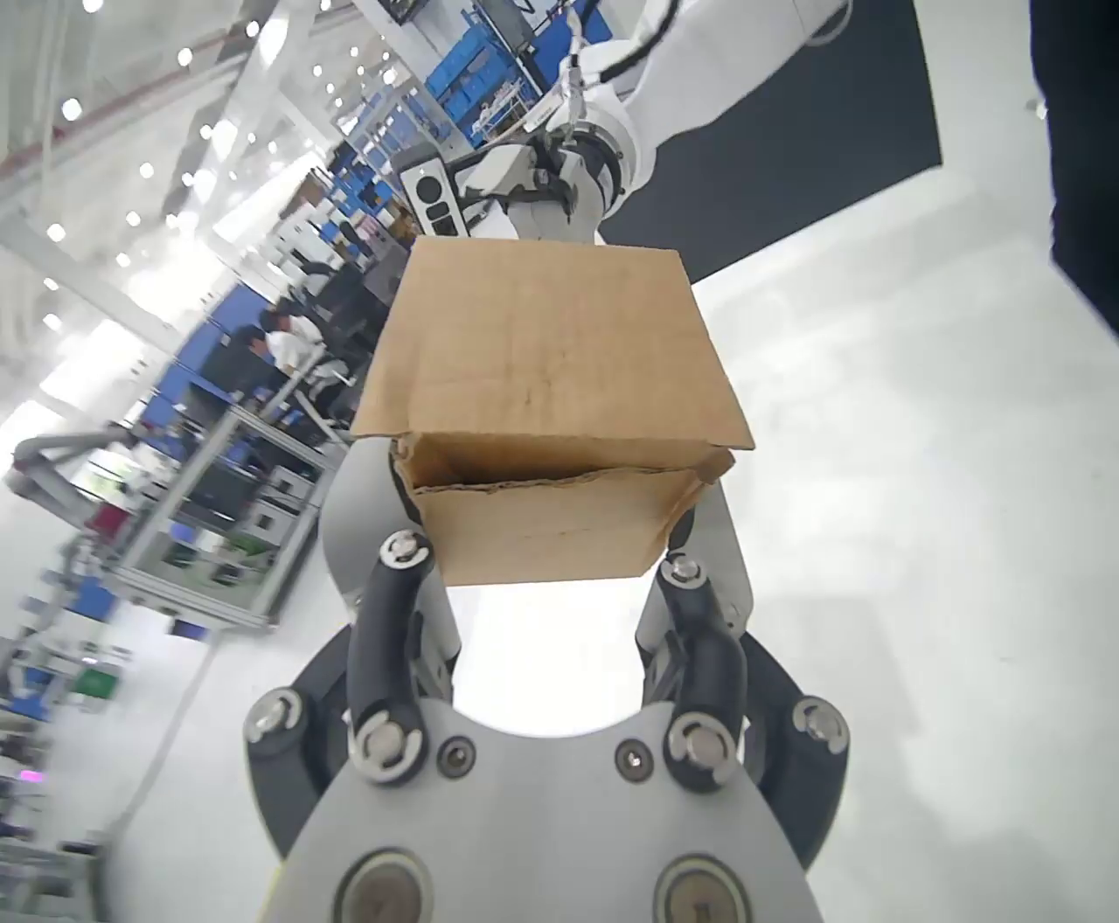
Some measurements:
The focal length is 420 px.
(1) Edge to edge, how wide is the carton at (541, 366)?
Solution: 8.5 cm
